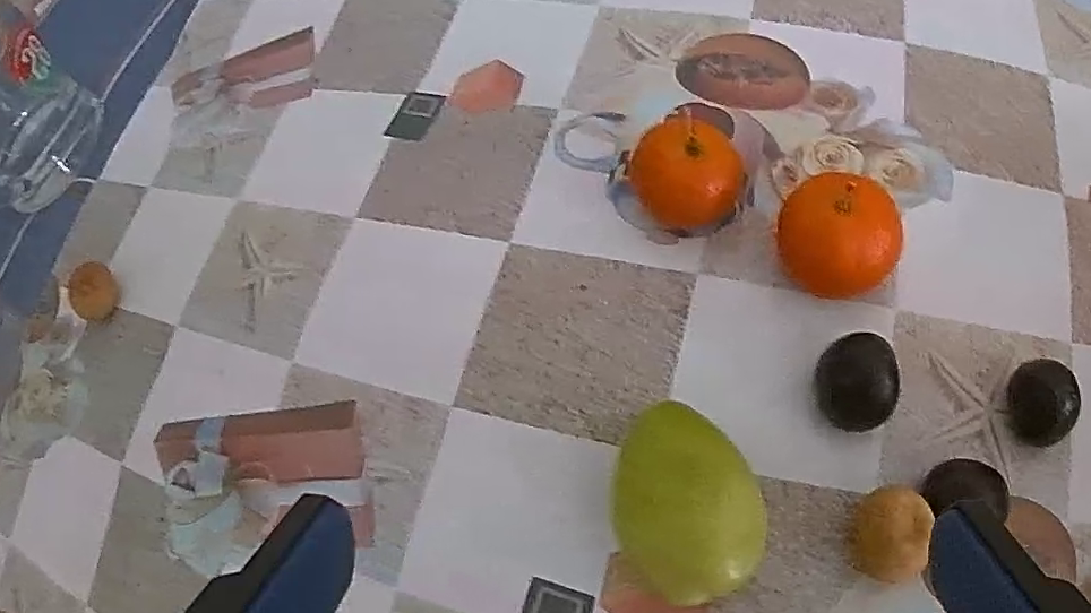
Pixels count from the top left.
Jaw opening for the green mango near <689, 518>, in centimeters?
4 cm
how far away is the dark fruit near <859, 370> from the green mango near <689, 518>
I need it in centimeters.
6 cm
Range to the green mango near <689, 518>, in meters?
0.16 m
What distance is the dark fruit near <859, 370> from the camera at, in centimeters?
19 cm
